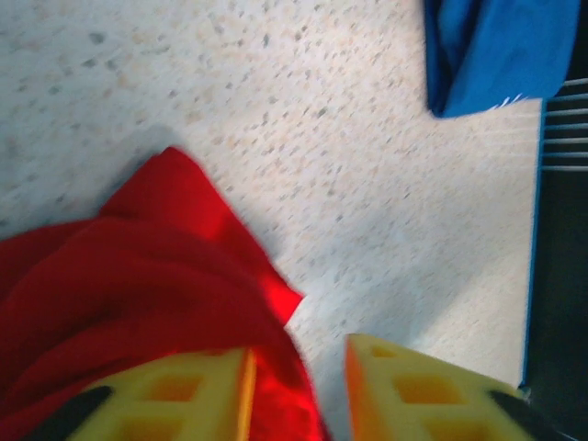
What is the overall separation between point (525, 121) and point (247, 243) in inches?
15.79

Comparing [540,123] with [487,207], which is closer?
[487,207]

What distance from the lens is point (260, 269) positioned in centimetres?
16.9

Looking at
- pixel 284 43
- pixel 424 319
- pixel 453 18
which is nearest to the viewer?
pixel 284 43

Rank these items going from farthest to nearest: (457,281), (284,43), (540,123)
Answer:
(540,123) > (457,281) > (284,43)

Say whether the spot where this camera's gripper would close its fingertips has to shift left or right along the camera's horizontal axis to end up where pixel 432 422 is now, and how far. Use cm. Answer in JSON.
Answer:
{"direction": "right", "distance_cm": 2.1}

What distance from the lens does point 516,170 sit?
0.411 meters

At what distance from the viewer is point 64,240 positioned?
0.112 m

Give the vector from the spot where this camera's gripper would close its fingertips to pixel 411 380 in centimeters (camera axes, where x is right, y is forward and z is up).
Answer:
(2.2, -2.3, 0.2)

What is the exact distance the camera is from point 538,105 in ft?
1.418

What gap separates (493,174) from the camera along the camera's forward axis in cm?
36.3

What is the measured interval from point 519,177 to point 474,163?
0.135 metres

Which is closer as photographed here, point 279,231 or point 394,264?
point 279,231

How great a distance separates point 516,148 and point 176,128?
0.399 m

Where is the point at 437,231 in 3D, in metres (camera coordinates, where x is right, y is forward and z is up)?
(0.120, 0.297, -0.010)

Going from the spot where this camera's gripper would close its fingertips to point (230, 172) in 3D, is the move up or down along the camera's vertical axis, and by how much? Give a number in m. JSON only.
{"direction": "up", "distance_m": 0.055}

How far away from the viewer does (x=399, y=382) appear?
6.8cm

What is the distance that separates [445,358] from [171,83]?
33.6 cm

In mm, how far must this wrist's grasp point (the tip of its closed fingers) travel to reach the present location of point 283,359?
6

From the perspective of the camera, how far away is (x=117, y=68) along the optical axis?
0.122 metres

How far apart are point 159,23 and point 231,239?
0.088 m

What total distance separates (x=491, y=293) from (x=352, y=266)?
0.266 metres

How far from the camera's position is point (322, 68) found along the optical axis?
7.32 inches

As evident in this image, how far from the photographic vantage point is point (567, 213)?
49.2cm

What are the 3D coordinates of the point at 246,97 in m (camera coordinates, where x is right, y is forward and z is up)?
(-0.021, 0.158, 0.054)

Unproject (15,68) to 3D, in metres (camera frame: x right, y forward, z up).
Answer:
(-0.082, 0.104, 0.045)

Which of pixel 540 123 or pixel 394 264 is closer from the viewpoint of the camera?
pixel 394 264
